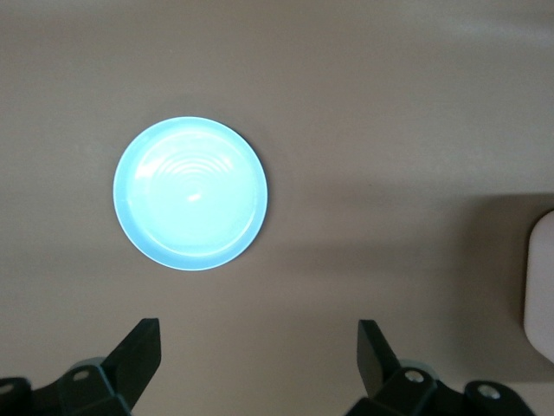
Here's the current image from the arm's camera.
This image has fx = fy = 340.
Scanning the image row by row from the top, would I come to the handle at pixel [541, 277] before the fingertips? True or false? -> True.
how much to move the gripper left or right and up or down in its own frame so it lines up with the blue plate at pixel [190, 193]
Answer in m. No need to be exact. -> 0.10 m left; 0.06 m up.
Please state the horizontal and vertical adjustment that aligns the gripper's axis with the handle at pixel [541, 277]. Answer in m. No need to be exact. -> 0.32 m right; 0.04 m down.
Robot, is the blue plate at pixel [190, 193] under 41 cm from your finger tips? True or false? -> True.
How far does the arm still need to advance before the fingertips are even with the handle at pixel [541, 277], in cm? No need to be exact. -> 23 cm.
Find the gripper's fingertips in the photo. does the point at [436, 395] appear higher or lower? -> Lower.
